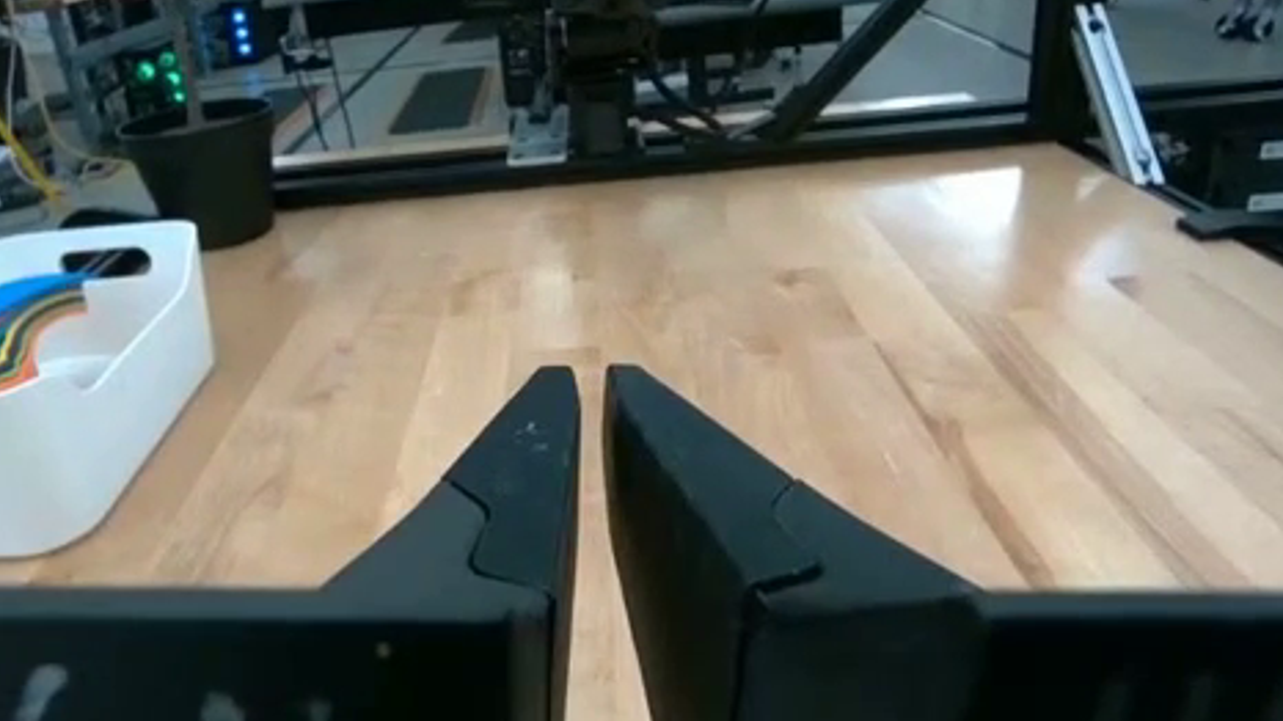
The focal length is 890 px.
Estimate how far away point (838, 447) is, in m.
0.385
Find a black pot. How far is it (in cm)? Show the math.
Location: (205, 163)
Endpoints: (148, 189), (272, 162)
Size in pixels = sqrt((272 - 148)^2 + (189 - 162)^2) = 127 px
True size ≈ 9.6 cm
Distance = focal length * true size / size in pixels = 890 * 9.6 / 127 = 67.3 cm
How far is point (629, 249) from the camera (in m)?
0.615
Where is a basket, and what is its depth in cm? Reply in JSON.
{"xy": [6, 474], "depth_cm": 35.9}
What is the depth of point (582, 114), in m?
0.749
